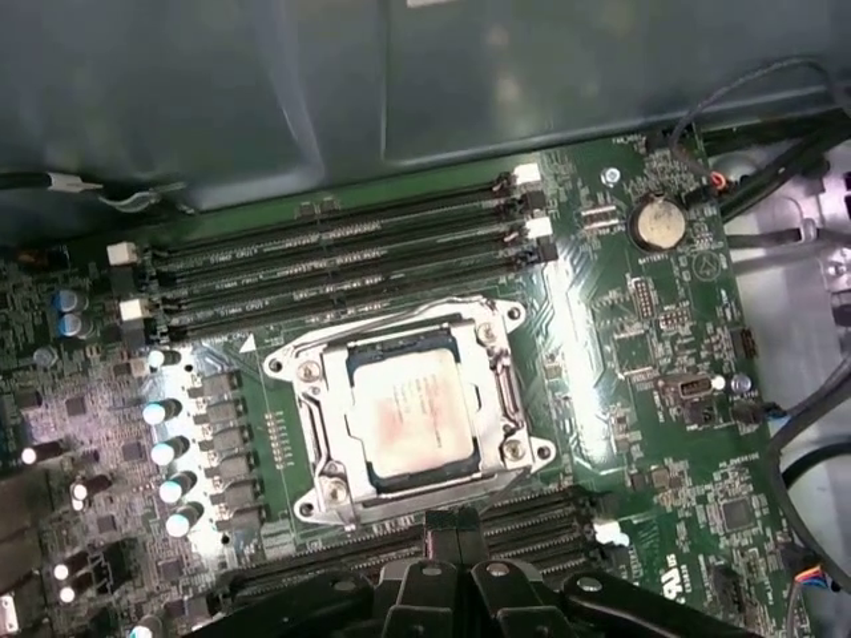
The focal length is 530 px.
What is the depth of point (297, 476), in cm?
20.0
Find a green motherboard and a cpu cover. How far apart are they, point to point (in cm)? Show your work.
Green motherboard: pixel (625, 334), depth ~ 21.3 cm
Cpu cover: pixel (495, 348), depth ~ 20.3 cm
Difference in the image plane ~ 5.5 cm
Depth difference = 21.3 - 20.3 = 1.0 cm
Total distance = sqrt(difference in the image plane**2 + depth difference**2) = sqrt(5.5**2 + 1.0**2) = 5.6 cm
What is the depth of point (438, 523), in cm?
14.6
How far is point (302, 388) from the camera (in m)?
0.196
